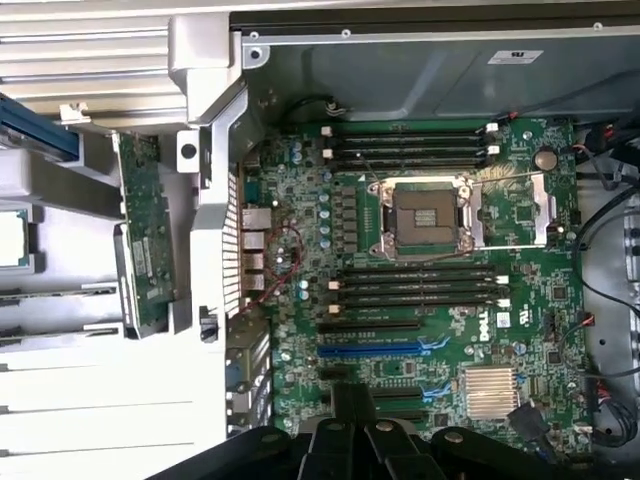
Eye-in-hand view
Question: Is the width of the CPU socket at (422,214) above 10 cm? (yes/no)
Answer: No

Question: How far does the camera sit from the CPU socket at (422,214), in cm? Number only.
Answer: 36

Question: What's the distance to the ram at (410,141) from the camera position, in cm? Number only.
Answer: 36

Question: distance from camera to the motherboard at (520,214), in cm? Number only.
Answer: 36

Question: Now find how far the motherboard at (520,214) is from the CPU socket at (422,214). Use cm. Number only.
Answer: 9

